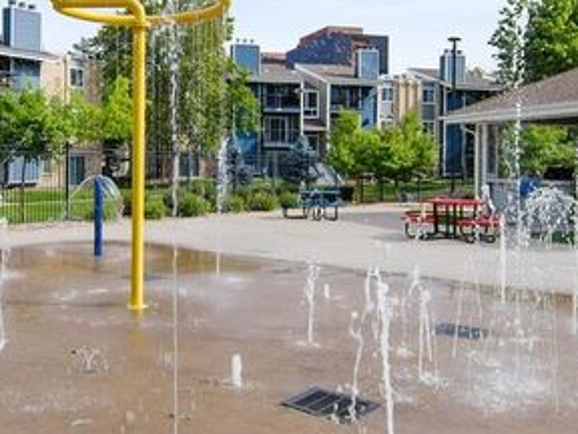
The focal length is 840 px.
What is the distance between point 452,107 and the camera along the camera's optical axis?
6917cm

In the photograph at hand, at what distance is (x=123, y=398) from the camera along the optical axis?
6.19 metres

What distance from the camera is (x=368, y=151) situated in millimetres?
33889

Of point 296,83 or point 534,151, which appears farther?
point 296,83

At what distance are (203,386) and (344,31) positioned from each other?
244 feet

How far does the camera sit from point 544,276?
1385cm

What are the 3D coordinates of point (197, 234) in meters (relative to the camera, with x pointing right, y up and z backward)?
(-2.21, -0.41, -20.03)

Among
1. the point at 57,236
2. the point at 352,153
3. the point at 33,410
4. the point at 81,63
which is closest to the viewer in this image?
the point at 33,410

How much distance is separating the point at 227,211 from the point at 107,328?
19143 millimetres

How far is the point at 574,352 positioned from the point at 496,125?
21302 millimetres

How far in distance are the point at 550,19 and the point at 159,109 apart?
2248cm

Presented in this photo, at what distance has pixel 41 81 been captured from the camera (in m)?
49.1

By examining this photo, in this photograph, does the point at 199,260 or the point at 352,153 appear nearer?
the point at 199,260

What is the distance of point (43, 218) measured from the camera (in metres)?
22.8

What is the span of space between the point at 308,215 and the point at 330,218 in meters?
0.75

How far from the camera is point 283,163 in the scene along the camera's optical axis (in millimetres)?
41556

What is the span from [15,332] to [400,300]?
5.15 metres

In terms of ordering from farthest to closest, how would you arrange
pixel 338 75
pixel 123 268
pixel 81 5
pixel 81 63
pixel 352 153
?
pixel 338 75 > pixel 81 63 > pixel 352 153 > pixel 123 268 > pixel 81 5

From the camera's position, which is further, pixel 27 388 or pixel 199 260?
pixel 199 260

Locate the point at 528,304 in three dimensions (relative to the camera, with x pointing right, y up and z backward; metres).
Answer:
(2.99, -1.10, -11.20)

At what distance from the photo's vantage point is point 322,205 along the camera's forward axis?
26300mm

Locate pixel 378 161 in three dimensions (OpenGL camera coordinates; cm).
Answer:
(344, 220, -3380)

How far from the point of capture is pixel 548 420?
621 centimetres
